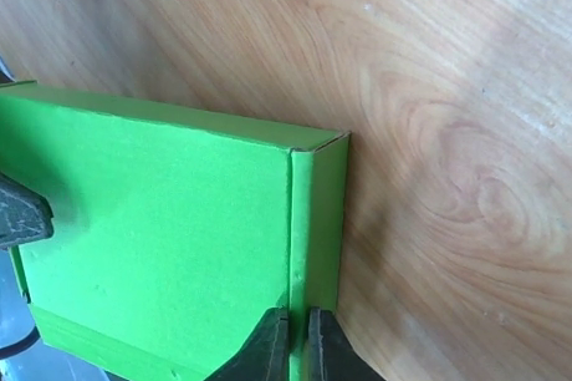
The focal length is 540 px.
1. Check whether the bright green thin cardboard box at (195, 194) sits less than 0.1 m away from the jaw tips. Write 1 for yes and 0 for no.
1
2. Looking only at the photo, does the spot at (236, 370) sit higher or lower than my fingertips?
lower
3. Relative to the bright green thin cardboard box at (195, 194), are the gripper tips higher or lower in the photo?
lower
